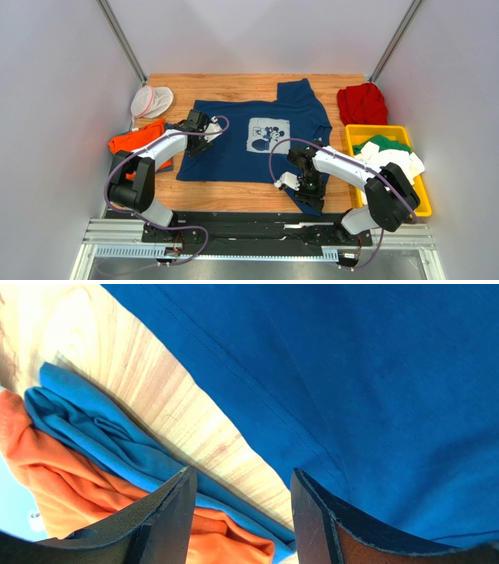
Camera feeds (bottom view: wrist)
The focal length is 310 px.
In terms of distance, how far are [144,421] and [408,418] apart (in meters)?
0.175

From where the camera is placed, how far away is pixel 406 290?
119mm

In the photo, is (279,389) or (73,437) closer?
(279,389)

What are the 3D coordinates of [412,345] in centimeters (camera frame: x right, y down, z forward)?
(6.6, -3.2, 12.9)

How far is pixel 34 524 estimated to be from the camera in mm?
278

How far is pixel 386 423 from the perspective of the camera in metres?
0.152

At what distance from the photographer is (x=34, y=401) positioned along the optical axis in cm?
22.5

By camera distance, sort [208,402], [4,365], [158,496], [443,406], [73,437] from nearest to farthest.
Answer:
[158,496]
[443,406]
[208,402]
[73,437]
[4,365]

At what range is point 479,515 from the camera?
15.4 cm

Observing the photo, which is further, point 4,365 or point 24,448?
point 4,365

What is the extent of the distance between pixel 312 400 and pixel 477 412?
0.231 feet

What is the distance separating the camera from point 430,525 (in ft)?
0.552

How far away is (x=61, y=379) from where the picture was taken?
22.1 centimetres

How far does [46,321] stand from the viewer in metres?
0.217

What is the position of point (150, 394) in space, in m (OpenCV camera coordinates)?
(-0.067, -0.020, 0.213)

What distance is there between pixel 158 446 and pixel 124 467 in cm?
2.9

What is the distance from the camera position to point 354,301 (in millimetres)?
129

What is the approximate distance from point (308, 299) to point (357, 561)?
11.0cm

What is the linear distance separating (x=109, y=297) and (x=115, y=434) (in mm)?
97

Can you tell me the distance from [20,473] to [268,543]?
182 mm

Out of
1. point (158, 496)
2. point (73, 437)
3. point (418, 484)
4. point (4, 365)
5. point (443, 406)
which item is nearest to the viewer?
point (158, 496)

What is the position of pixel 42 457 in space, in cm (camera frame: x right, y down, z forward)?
(-14.1, 2.3, 20.9)

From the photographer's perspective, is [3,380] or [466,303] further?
[3,380]
